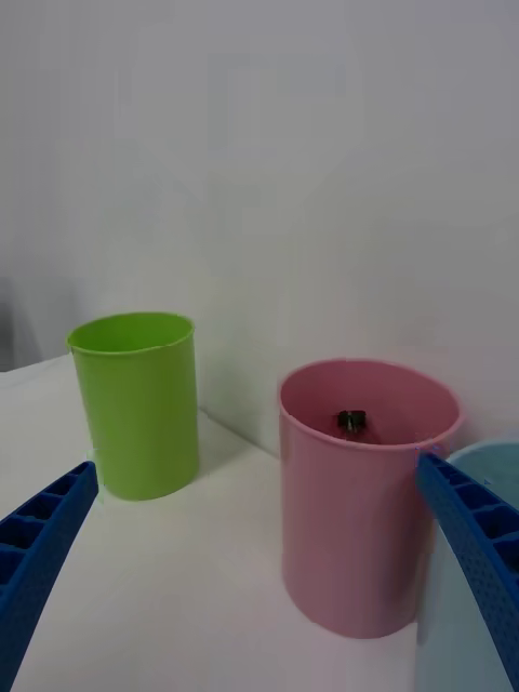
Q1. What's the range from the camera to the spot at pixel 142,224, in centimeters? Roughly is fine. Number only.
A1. 75

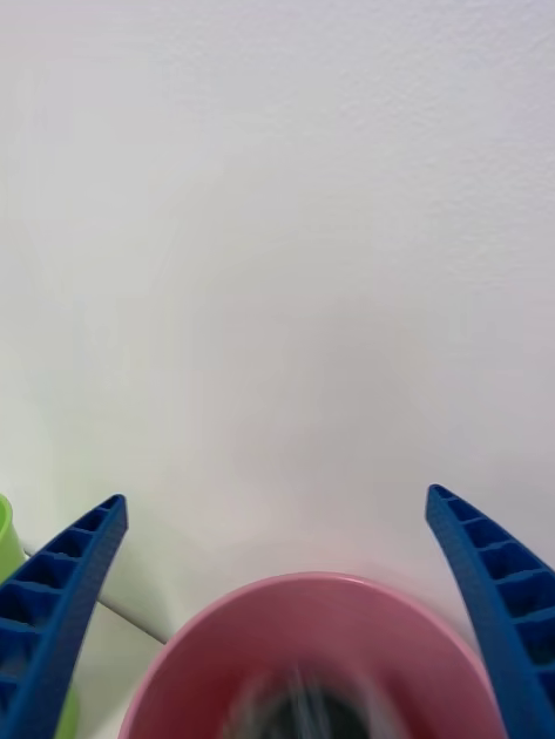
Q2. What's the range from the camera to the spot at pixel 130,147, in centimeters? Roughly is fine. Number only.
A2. 26

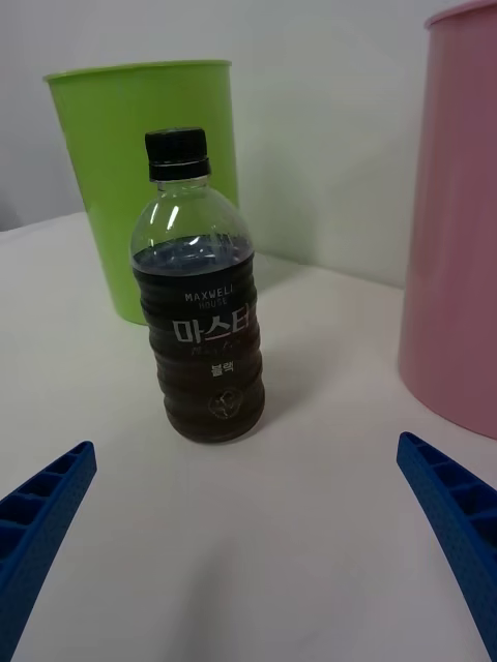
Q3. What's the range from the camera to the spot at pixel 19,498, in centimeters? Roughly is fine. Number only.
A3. 11

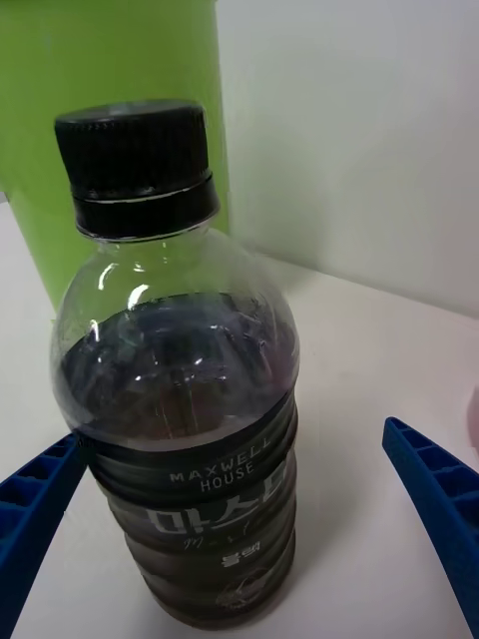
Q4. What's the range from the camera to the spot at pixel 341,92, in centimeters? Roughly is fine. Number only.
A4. 30

